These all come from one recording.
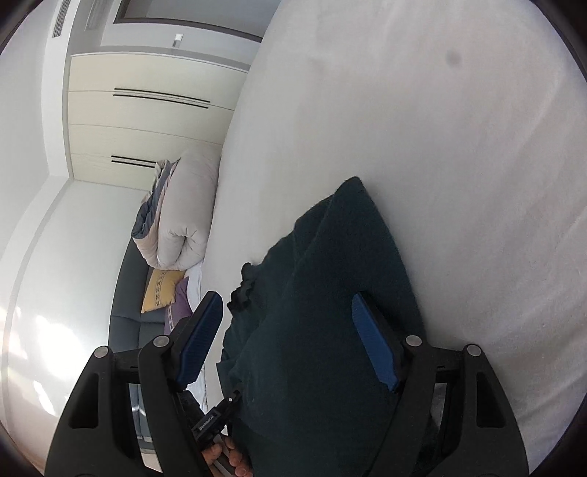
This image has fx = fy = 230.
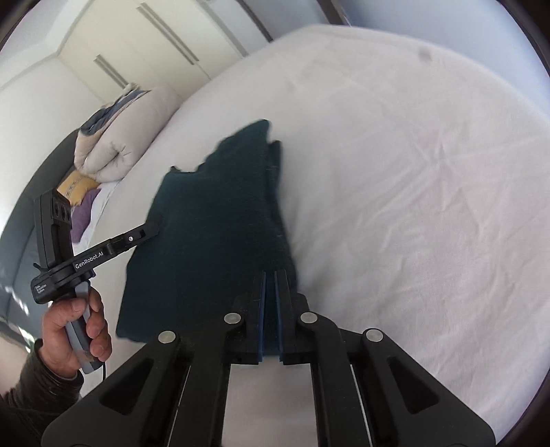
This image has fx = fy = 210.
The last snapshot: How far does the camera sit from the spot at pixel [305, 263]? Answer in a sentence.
The distance between the lens and the spot at pixel [305, 263] is 0.120 meters.
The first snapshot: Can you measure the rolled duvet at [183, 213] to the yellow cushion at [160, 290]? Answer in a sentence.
The actual distance between the rolled duvet at [183, 213] and the yellow cushion at [160, 290] is close to 0.674 meters.
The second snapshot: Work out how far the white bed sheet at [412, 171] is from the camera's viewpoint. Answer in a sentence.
Relative to the camera, the white bed sheet at [412, 171] sits at a depth of 0.111 meters.
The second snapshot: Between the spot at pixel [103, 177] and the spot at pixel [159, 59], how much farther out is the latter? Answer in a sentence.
The front-to-back separation from the spot at pixel [103, 177] back to the spot at pixel [159, 59] is 0.597 meters.
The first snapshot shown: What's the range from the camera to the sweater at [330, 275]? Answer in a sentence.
The z-distance from the camera to the sweater at [330, 275] is 0.140 meters.
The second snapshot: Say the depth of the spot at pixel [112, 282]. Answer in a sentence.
The camera is separated from the spot at pixel [112, 282] by 0.276 meters.
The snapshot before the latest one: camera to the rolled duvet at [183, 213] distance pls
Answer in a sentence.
Measured from the camera, the rolled duvet at [183, 213] is 1.026 meters away.
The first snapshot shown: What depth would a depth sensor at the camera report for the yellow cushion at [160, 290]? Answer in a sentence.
The yellow cushion at [160, 290] lies at roughly 1.352 meters from the camera.
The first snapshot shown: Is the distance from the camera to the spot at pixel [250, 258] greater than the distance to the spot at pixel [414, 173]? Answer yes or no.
Yes
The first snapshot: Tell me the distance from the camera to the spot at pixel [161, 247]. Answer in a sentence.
The scene depth at the spot at pixel [161, 247] is 1.128 meters.
